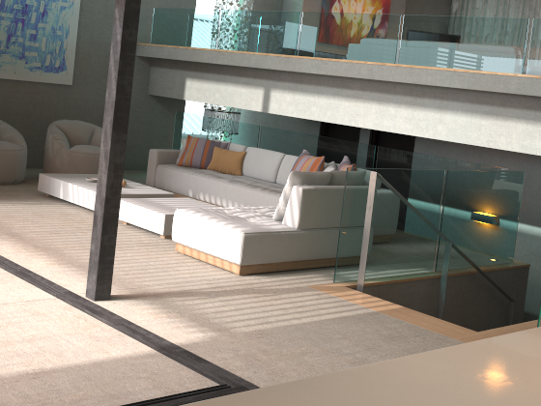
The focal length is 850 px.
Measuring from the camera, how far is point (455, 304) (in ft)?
27.0

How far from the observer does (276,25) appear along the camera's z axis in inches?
433

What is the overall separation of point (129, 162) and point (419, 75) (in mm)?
5895

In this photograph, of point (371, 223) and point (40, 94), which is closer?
point (371, 223)

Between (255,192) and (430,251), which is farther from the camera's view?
(255,192)

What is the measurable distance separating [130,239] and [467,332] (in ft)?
11.3

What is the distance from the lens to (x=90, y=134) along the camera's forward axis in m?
11.8

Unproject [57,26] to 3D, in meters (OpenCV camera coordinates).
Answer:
(-3.01, -2.51, 12.22)

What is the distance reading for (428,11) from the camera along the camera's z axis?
1742cm

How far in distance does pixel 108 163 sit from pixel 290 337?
5.51ft

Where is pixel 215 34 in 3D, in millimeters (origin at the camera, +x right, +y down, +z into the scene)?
(-769, -2375, 11977)

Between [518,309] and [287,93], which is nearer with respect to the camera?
[518,309]

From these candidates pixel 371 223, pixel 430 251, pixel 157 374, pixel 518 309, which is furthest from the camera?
pixel 518 309

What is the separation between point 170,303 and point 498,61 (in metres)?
4.36

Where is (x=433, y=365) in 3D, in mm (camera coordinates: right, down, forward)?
(443, 441, 2332)

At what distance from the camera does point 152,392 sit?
448cm

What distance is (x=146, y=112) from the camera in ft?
44.2

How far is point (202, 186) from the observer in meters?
10.3

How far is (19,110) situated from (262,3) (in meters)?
4.63

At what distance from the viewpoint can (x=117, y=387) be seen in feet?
14.8

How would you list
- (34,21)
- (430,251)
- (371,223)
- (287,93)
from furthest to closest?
(34,21)
(287,93)
(430,251)
(371,223)

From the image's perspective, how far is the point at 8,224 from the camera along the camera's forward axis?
827 centimetres

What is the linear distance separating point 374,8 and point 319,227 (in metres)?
8.99
